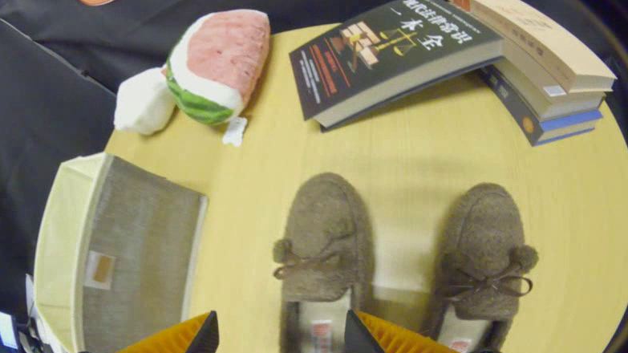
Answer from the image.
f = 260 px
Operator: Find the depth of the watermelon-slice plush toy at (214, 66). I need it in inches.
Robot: I'd estimate 12.1 in.
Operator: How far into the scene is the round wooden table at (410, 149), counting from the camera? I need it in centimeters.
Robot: About 28.6 cm.
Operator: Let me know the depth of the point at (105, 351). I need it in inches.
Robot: It's 5.3 in away.
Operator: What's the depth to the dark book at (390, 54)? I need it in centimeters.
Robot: I'd say 26.0 cm.
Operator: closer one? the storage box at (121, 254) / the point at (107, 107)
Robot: The storage box at (121, 254) is the nearer one.
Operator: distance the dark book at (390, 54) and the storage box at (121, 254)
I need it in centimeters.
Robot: 38.3 cm or so.
